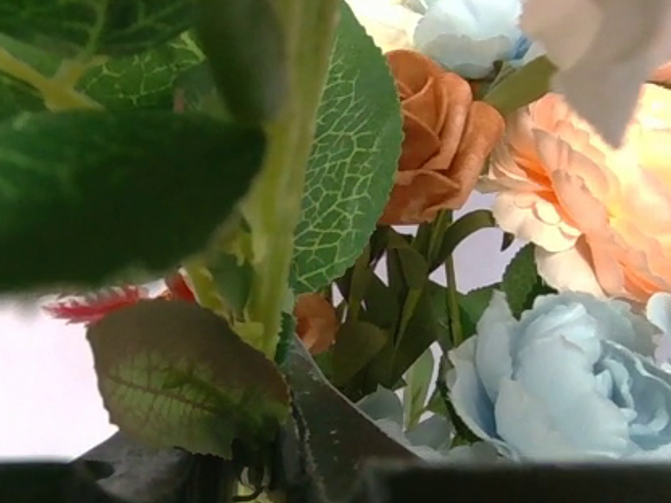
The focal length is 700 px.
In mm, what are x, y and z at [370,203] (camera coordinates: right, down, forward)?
(6, -8, 121)

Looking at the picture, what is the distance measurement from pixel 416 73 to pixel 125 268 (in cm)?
12.3

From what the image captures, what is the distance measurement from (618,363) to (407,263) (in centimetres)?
6.2

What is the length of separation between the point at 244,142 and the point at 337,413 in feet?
0.14

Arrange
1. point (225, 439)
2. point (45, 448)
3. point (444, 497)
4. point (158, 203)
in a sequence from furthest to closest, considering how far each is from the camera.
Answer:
point (45, 448) > point (225, 439) > point (158, 203) > point (444, 497)

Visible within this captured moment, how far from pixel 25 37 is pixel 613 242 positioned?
5.29 inches

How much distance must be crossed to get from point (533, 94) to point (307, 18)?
4.50 inches

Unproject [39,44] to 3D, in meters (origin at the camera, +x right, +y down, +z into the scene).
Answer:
(-0.027, -0.019, 0.062)

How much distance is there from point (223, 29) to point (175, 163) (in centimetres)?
1.4

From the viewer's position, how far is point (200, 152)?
65mm

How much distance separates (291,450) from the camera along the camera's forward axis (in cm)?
8.2

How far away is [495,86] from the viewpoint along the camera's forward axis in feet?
0.59

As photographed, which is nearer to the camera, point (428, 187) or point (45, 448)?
point (428, 187)

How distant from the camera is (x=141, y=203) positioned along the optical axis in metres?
0.06

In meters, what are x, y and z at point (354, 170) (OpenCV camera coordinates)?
(0.003, -0.014, 0.118)

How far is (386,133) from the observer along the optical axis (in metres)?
0.12

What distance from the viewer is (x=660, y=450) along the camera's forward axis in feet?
0.49

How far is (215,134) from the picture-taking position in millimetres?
67

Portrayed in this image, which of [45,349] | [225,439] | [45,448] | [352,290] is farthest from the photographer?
[45,448]

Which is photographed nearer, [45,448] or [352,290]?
[352,290]

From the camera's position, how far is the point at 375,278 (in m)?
0.20

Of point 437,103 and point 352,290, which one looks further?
point 352,290

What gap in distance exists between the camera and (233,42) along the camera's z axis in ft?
0.22
